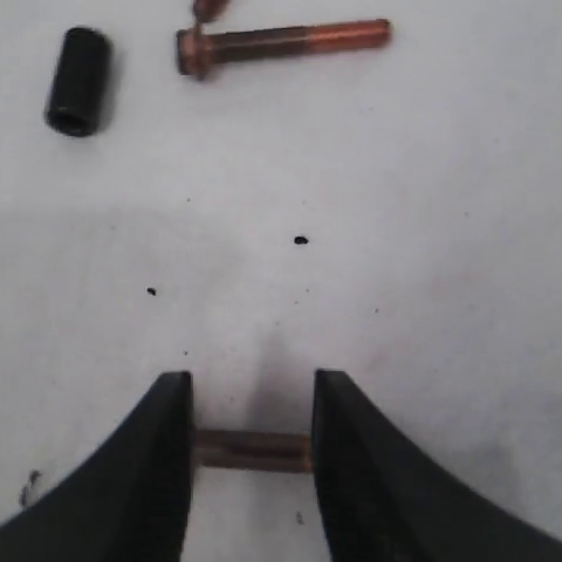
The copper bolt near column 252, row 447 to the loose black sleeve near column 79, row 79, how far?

About 14.3 centimetres.

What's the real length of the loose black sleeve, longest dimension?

About 4.2 centimetres.

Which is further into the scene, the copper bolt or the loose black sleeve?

The loose black sleeve sits farther back.

